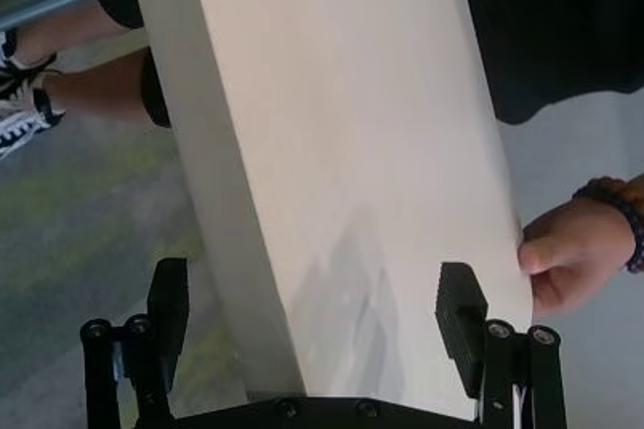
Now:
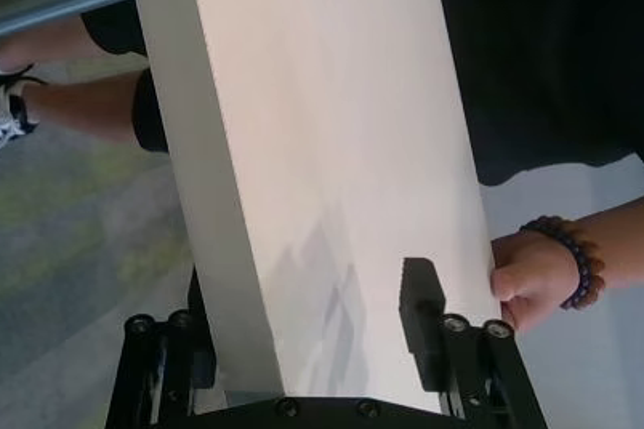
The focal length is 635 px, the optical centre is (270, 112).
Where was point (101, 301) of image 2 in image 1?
[133, 291]
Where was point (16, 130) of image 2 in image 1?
[42, 123]
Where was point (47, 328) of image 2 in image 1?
[80, 318]
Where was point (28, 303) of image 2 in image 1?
[60, 294]
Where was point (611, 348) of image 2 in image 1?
out of view
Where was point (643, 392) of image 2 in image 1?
out of view
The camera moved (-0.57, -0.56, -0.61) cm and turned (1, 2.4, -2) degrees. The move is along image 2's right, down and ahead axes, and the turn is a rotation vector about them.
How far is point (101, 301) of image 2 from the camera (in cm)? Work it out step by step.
Same point in image 1: (133, 291)
Lens distortion: small
Corrected for the turn = (133, 291) rotated by (-1, -2.4, 2) degrees = (98, 299)
Parallax in x = 98 - 101 = -3 px, too small to triangulate
Estimated depth: about 122.9 cm
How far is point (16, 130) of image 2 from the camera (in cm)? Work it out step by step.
Same point in image 1: (42, 123)
Lens distortion: small
Corrected for the turn = (42, 123) rotated by (-1, -2.4, 2) degrees = (11, 126)
Parallax in x = 11 - 16 = -5 px, too small to triangulate
Estimated depth: about 98.6 cm
